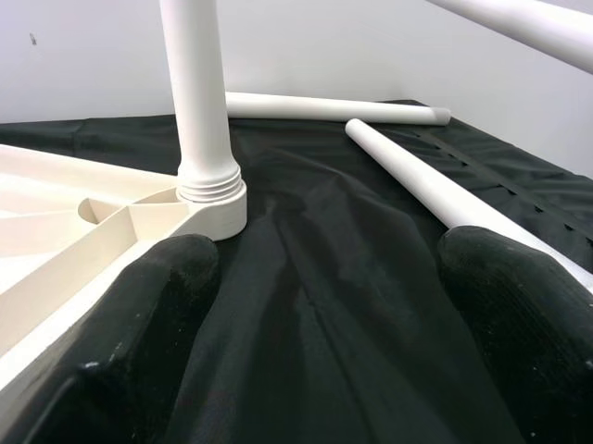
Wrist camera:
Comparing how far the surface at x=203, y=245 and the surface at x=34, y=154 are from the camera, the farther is the surface at x=34, y=154.
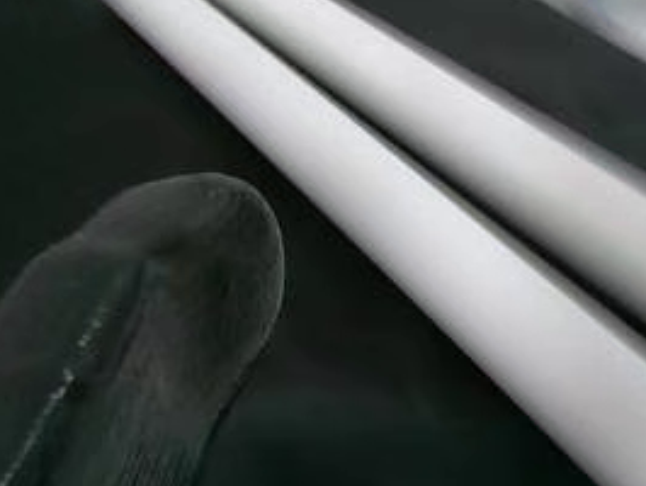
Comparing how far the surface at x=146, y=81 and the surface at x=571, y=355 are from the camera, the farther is the surface at x=146, y=81.
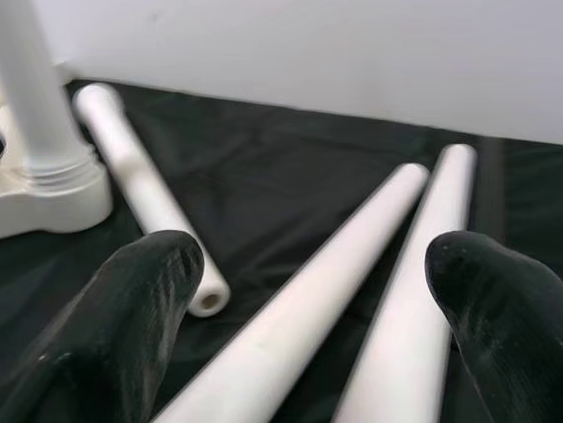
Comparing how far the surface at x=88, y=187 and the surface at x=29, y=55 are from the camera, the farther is the surface at x=88, y=187.
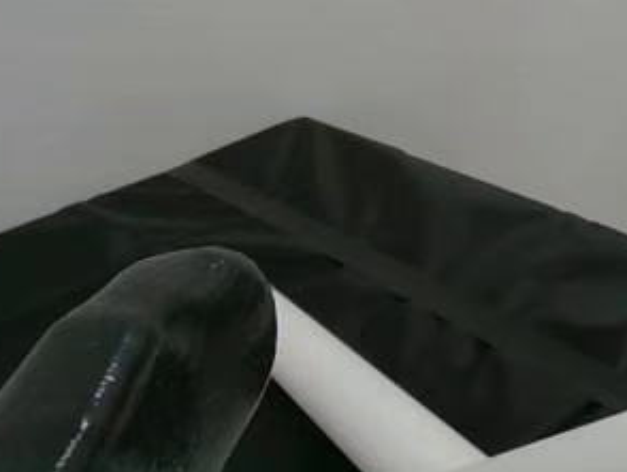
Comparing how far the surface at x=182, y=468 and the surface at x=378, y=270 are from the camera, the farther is the surface at x=378, y=270.
